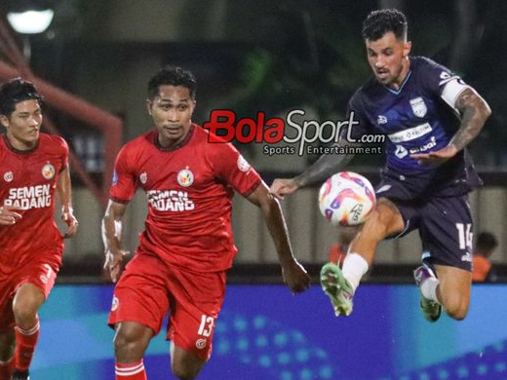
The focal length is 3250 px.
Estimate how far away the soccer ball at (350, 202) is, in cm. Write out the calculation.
Endpoints: (317, 198), (375, 198)
Real span ≈ 29.9 cm
Span in pixels = 375 - 317 = 58 px
Depth = focal length × real span / span in pixels = 3250 × 29.9 / 58 = 1675.4 cm
